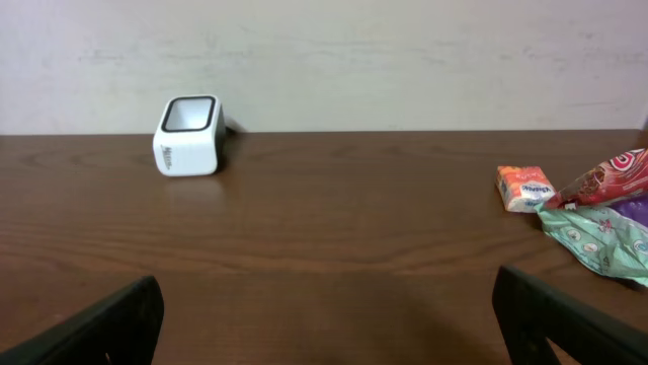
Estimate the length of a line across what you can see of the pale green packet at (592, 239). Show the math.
True size ≈ 6.1 cm
Opposite edges: (586, 265), (601, 206)
Size in pixels = √((601 - 586)² + (265 - 206)²) = 61 px
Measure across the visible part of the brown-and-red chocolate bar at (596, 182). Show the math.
True size ≈ 3.2 cm
Opposite edges: (593, 169), (602, 201)
Size in pixels = √((602 - 593)² + (201 - 169)²) = 33 px
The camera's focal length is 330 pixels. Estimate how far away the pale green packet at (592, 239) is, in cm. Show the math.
Depth = focal length · true size / size in pixels = 330 · 6.1 / 61 = 33.0 cm
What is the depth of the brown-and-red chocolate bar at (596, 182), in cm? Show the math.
Depth = focal length · true size / size in pixels = 330 · 3.2 / 33 = 32.0 cm
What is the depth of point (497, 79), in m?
0.561
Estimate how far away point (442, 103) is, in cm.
58.6
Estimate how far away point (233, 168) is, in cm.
50.8
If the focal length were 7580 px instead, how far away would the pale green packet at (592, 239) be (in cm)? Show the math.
Depth = focal length · true size / size in pixels = 7580 · 6.1 / 61 = 758.0 cm
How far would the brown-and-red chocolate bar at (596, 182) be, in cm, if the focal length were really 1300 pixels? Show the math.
Depth = focal length · true size / size in pixels = 1300 · 3.2 / 33 = 126.1 cm
